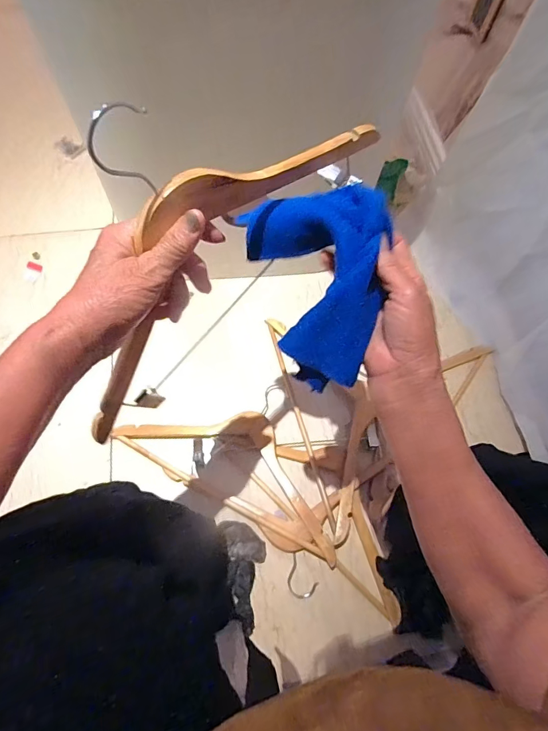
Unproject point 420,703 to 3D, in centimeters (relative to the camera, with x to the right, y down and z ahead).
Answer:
(8.9, 20.6, 24.6)

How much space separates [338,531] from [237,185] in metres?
0.520

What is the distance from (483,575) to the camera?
302 millimetres

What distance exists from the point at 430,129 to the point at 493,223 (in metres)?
0.301

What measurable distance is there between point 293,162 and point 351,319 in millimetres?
139

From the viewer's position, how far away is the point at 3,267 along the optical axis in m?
0.744

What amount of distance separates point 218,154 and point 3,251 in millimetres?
508

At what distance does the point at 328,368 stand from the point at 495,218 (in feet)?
1.659

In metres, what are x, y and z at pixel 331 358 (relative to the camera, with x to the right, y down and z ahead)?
(0.049, -0.006, 0.335)

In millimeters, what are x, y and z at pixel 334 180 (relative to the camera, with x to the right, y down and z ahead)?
(62, -188, 393)

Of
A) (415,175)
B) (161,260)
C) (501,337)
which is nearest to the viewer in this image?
(161,260)

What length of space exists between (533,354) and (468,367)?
0.119m

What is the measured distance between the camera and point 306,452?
2.180 feet

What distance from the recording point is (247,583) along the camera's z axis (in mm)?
600

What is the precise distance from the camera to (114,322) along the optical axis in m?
0.249

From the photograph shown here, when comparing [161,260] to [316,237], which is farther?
[316,237]

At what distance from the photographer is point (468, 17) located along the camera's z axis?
0.656 meters

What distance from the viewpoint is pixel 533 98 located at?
1.766ft

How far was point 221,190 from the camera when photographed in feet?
0.934

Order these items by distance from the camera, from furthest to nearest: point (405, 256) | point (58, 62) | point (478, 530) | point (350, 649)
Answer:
point (350, 649) → point (58, 62) → point (405, 256) → point (478, 530)

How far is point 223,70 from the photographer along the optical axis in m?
0.462

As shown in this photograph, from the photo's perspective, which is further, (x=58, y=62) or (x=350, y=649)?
(x=350, y=649)

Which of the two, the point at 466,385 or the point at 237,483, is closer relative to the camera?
the point at 237,483
